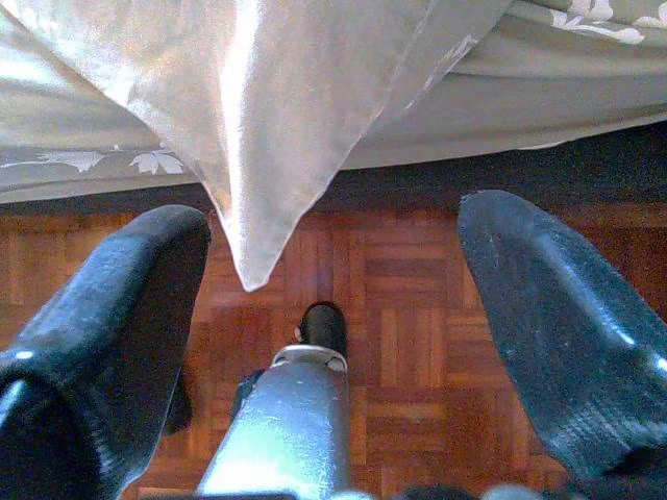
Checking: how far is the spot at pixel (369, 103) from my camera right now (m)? roughly 0.188 m
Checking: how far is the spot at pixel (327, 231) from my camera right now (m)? roughly 0.665 m
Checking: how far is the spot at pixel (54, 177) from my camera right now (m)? roughly 0.384 m
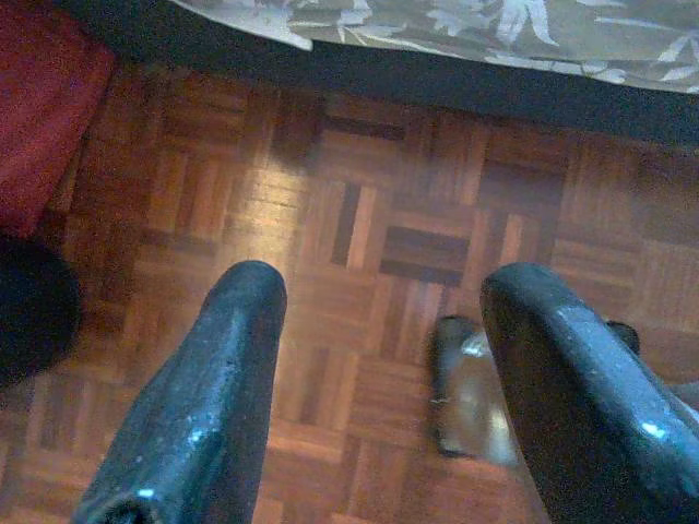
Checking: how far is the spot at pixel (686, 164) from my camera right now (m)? roughly 0.634 m
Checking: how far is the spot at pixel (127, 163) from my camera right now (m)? roughly 0.706 m
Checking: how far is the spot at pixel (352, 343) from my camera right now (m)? roughly 0.687 m
